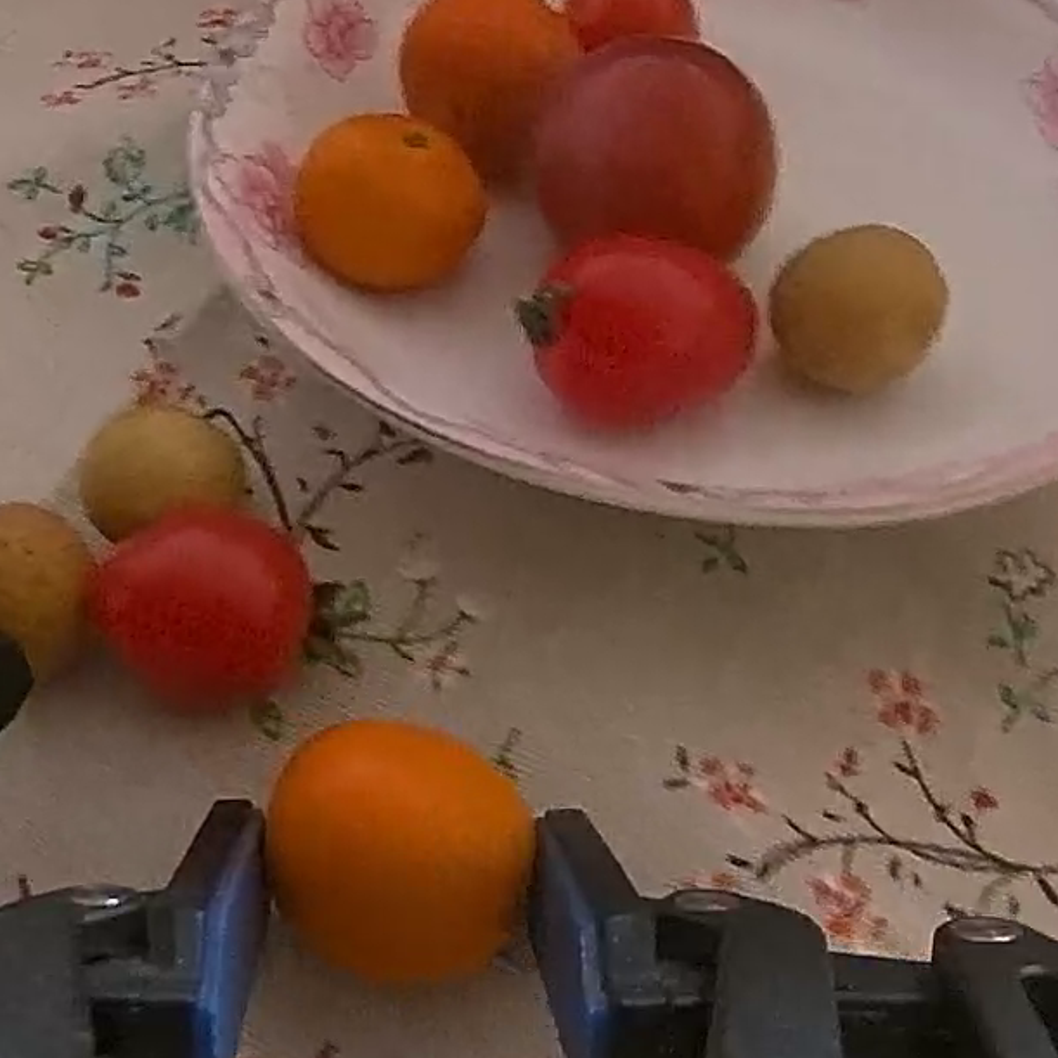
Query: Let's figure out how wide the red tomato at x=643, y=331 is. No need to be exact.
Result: 3 centimetres
